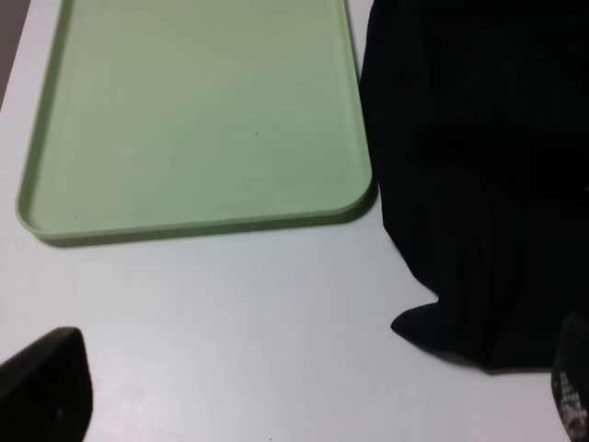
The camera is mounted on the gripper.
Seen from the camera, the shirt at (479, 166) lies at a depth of 38.8 cm.
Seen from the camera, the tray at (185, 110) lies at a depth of 46.3 cm.
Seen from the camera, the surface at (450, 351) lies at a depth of 34.1 cm.
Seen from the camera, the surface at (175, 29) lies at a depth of 51.6 cm.
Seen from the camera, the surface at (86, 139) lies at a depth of 45.5 cm.
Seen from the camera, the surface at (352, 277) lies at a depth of 37.8 cm.
